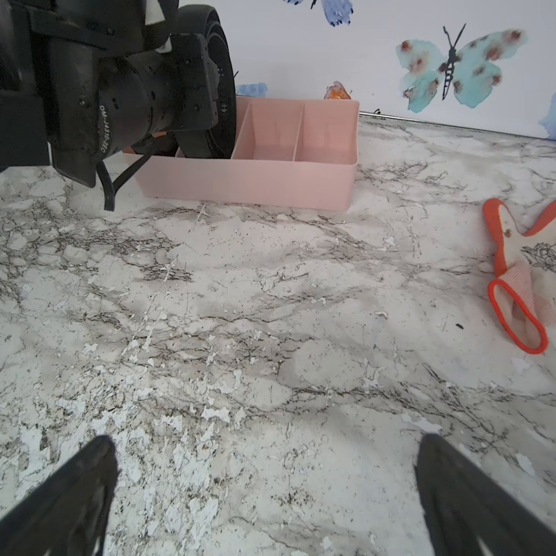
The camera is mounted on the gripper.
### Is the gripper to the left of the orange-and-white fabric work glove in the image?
Yes

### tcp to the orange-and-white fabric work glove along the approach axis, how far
I'd say 22.9 cm.

